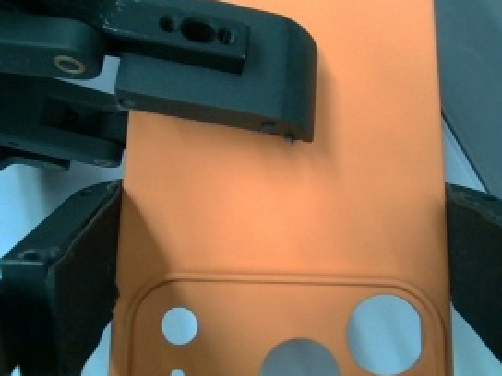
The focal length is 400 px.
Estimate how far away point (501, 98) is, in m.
0.162
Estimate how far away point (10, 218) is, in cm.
16.9
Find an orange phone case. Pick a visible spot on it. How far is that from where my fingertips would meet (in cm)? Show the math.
Where the fingertips would meet: pixel (271, 196), depth ≈ 11.2 cm
Orange phone case: pixel (279, 229), depth ≈ 8.0 cm
Ahead = object depth - fingertip depth = 8.0 - 11.2 = -3.2 cm
Right of the fingertips ≈ -0.1 cm
Down from the fingertips ≈ 0.5 cm
Total distance = sqrt(ahead^2 + right^2 + down^2) = sqrt((-3.2)^2 + (-0.1)^2 + 0.5^2) = 3.2 cm
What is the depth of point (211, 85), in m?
0.067
